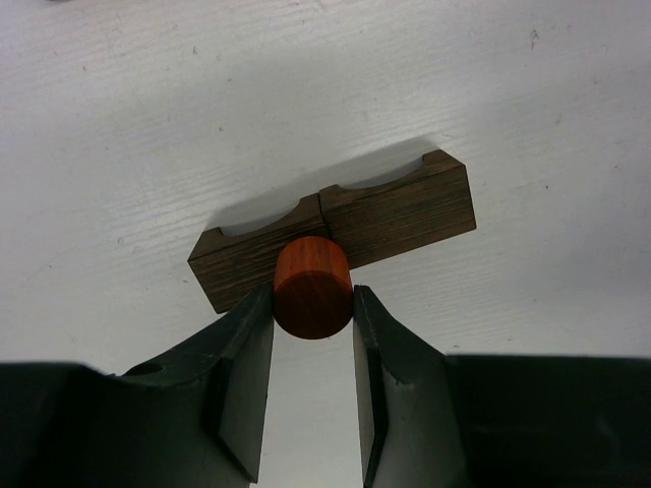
Checking: how far is the spot at pixel [492, 119] from my camera right now? 18.7 cm.
How far away does the spot at pixel [606, 240] sit from the point where this was shot? 22.1 cm.
Let me know the depth of the spot at pixel [373, 265]. 21.0 cm.
